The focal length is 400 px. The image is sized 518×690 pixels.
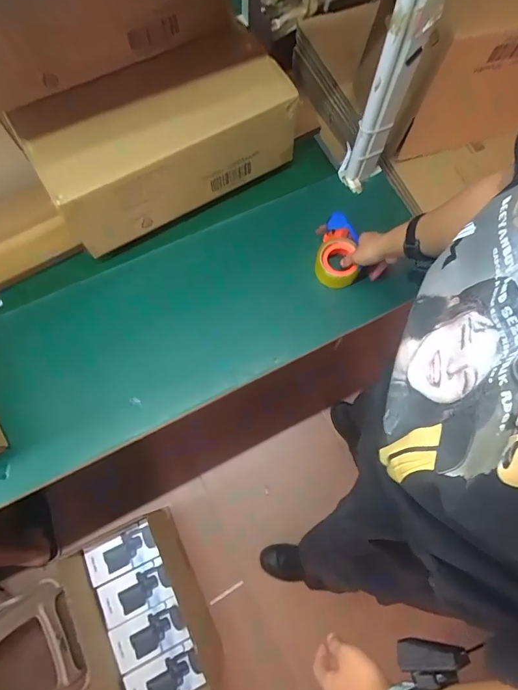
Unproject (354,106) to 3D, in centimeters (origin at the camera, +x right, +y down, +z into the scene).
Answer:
(25.0, -62.4, 105.9)

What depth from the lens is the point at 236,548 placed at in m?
1.316

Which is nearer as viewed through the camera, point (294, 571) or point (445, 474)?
point (445, 474)

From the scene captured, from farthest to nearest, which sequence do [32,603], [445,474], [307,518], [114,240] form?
[307,518], [32,603], [114,240], [445,474]

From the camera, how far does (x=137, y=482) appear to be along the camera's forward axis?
131.5cm

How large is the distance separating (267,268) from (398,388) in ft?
2.154

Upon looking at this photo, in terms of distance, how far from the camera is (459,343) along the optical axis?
358 mm

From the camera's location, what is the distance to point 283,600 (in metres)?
1.262

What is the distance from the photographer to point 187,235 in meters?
0.881

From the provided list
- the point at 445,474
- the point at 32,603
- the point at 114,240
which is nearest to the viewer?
the point at 445,474

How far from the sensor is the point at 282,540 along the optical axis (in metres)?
1.332

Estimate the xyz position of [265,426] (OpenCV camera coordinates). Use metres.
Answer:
(0.025, 0.289, 1.420)

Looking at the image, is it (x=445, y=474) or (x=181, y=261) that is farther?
(x=181, y=261)

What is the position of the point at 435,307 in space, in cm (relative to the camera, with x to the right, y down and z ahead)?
(17.7, -3.7, 40.3)

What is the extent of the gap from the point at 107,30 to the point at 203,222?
35.2 cm

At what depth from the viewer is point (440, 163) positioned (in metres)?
1.002

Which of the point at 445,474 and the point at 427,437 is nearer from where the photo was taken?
the point at 445,474

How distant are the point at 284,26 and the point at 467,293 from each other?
1.123 meters

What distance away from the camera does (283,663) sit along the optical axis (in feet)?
3.846

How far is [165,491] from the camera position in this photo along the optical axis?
1.348m

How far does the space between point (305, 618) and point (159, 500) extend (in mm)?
585

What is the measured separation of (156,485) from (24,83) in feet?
3.679

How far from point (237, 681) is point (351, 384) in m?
0.950
